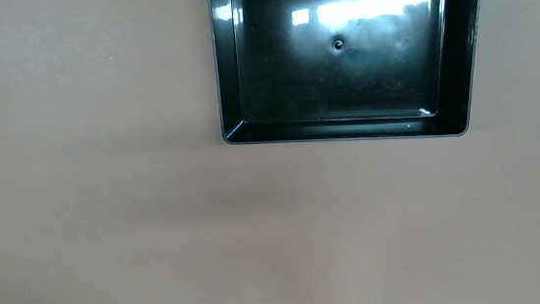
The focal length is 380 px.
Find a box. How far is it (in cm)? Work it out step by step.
Pixel: (223, 59)
Edge pixels: (214, 47), (475, 47)
Size in the image = 475 - 214 = 261 px
Physical size ~ 33.7 cm
Depth = focal length * physical size / size in the image = 380 * 33.7 / 261 = 49.1 cm
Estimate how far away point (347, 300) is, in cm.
70.7
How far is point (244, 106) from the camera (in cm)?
60.0
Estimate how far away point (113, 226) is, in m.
0.676
